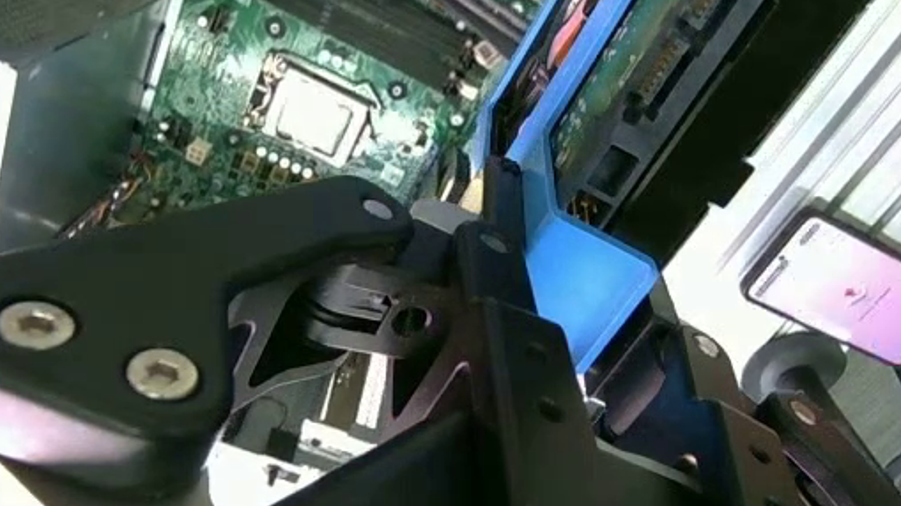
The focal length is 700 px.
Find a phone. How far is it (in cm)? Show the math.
Pixel: (823, 276)
Opposite edges: (834, 336), (880, 247)
Size in pixels = √((880 - 834)² + (336 - 247)²) = 100 px
Actual size ≈ 7.6 cm
Depth = focal length × actual size / size in pixels = 700 × 7.6 / 100 = 53.2 cm
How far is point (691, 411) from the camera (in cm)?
10.8
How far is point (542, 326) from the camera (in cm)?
9.7
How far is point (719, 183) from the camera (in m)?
0.13
